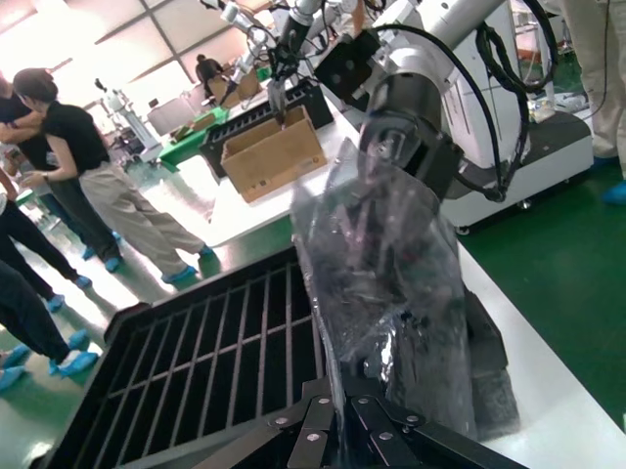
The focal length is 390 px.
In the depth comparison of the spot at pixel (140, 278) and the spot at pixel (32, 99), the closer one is the spot at pixel (32, 99).
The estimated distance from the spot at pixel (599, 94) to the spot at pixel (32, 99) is two hundred ninety-eight centimetres.
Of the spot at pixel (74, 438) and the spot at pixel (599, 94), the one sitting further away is the spot at pixel (599, 94).
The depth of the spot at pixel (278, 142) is one hundred twenty centimetres.
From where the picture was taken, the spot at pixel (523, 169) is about one hundred fifty-three centimetres away.
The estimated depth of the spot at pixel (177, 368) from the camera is fifty-six centimetres.
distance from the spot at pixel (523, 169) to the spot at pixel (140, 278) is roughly two hundred seventy-seven centimetres
